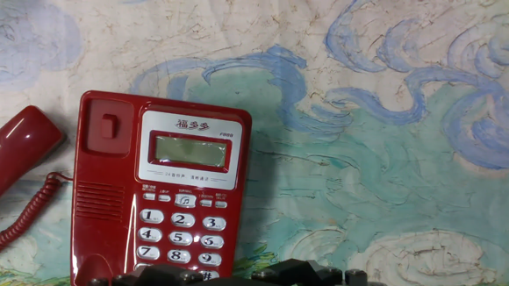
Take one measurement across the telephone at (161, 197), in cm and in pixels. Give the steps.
Physical size ≈ 15.8 cm
Opposite edges: (73, 188), (240, 206)
Apparent size = √((240 − 73)² + (206 − 188)²) = 168 px
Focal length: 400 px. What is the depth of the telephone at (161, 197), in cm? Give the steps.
Distance = focal length × physical size ÷ apparent size = 400 × 15.8 ÷ 168 = 37.6 cm
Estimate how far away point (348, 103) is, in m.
0.418
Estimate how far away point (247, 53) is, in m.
0.416
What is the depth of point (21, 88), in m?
0.411
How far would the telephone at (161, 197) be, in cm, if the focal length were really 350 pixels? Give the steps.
Distance = focal length × physical size ÷ apparent size = 350 × 15.8 ÷ 168 = 32.9 cm
